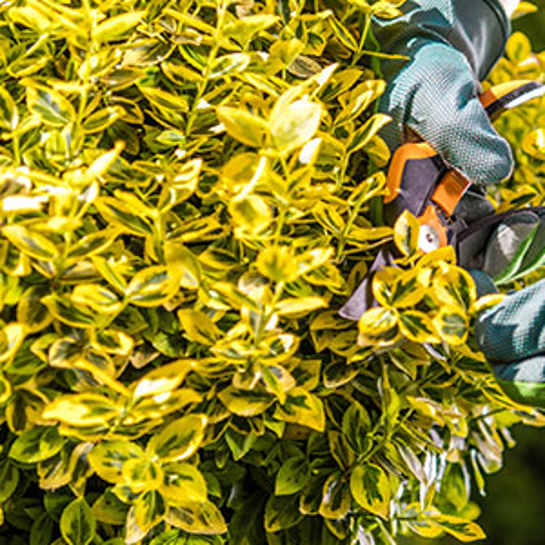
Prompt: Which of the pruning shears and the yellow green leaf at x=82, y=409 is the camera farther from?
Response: the pruning shears

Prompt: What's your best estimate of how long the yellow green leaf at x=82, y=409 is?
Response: 41 mm

